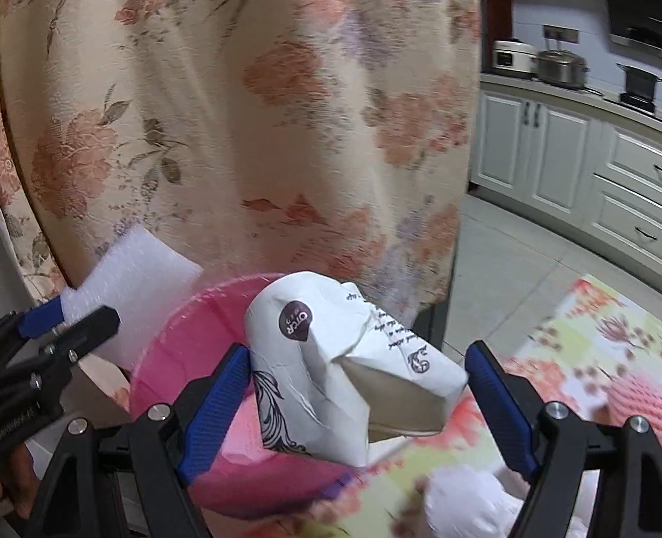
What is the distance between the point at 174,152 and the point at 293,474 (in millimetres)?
299

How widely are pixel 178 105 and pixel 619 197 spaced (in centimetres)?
166.9

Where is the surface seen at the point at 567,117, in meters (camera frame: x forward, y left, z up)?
(1.079, -1.103, 0.721)

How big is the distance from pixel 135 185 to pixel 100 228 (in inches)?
2.16

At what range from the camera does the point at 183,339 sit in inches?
13.07

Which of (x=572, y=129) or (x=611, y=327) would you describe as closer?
(x=611, y=327)

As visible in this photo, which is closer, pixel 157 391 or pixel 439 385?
pixel 439 385

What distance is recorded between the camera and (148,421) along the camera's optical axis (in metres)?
0.068

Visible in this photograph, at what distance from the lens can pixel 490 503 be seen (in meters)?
0.142

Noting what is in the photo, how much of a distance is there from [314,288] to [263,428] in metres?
0.053

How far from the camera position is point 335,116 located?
0.303 meters

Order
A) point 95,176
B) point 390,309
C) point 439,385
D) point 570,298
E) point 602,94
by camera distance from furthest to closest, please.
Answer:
point 602,94 > point 390,309 > point 570,298 > point 95,176 > point 439,385

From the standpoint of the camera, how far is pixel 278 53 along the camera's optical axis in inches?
9.89

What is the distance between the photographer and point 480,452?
22.8 cm

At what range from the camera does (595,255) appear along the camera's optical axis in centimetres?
125.3

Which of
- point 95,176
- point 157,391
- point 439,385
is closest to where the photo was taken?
point 439,385

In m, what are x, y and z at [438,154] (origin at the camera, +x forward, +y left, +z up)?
(0.462, -0.168, 0.182)

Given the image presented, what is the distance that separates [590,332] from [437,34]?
451mm

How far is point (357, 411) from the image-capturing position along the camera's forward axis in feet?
0.313

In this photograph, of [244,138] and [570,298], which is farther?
[570,298]

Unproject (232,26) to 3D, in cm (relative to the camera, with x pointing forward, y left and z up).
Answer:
(23.5, 10.3, 23.5)

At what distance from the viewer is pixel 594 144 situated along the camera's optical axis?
1014 mm

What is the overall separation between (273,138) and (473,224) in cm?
156.0
